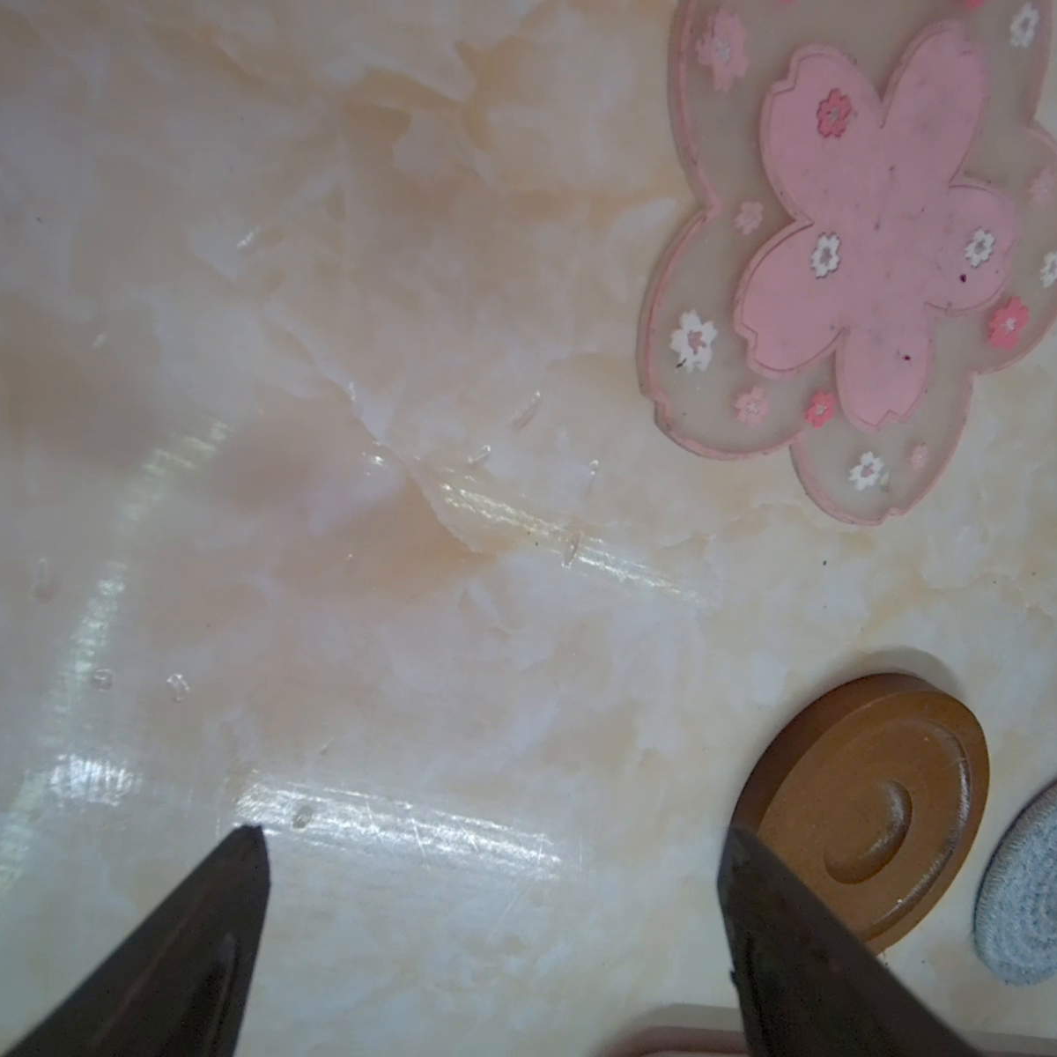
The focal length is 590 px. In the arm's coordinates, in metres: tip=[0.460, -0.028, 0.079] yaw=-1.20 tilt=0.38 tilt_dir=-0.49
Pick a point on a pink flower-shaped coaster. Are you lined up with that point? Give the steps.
Pink flower-shaped coaster: pixel (866, 266)
Where the gripper would land: (413, 665)
Gap right in the image ≈ 0.132 m
Gap up in the image ≈ 0.099 m
Image right, in the arm's axes = (cos(yaw), sin(yaw)) = (cos(-1.20), sin(-1.20)) = (0.362, -0.932)
Image up, in the arm's axes = (-sin(yaw), cos(yaw)) = (0.932, 0.362)
Move = gap right × image right + gap up × image up = 0.132 × (0.362, -0.932) + 0.099 × (0.932, 0.362) = (0.140, -0.087) m
Goal = tip + move = (0.460, -0.028) + (0.140, -0.087) = (0.600, -0.115) m
Distance to move = √(0.140² + (-0.087)²) = 0.165 m
Lined up (within 0.02 m)? 0.165 ≥ 0.02, so no
